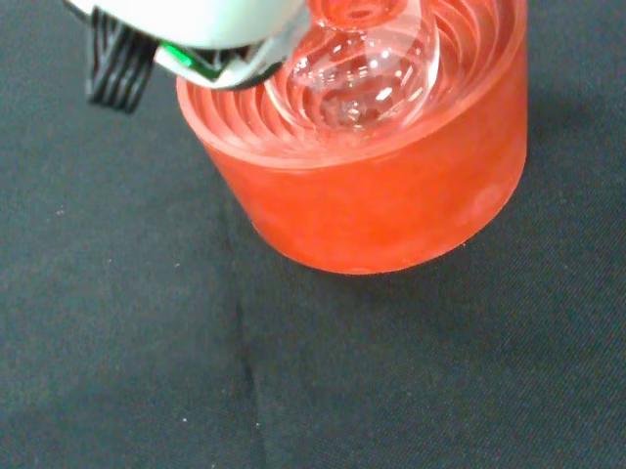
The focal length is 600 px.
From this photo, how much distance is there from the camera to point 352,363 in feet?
0.52

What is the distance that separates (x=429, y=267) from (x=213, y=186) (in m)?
0.08

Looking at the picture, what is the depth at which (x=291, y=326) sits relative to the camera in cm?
16.9

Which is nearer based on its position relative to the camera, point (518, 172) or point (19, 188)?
point (518, 172)

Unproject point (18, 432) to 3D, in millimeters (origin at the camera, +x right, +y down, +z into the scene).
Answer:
(-86, 57, 174)

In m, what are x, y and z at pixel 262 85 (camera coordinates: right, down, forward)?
(-0.016, -0.044, 0.176)

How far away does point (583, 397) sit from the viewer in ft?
0.45

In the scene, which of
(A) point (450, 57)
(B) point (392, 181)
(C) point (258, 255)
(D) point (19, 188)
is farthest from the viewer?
(D) point (19, 188)

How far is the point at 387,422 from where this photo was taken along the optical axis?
0.15m

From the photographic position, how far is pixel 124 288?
0.19 meters

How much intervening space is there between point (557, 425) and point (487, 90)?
0.254 feet

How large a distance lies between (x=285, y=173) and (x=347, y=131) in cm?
3.4

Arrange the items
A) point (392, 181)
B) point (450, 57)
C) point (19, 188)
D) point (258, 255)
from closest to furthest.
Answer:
point (392, 181), point (450, 57), point (258, 255), point (19, 188)

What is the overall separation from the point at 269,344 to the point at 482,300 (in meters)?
0.06

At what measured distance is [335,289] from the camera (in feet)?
0.56

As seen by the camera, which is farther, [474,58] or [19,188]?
[19,188]

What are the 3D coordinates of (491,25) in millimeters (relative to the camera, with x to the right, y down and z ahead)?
(44, -53, 152)

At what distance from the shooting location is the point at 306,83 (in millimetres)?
165

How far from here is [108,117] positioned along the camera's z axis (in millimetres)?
250

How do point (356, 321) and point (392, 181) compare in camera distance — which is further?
point (356, 321)

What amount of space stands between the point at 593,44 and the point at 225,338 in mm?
153

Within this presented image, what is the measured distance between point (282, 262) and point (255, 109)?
0.05 metres

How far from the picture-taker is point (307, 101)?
167mm
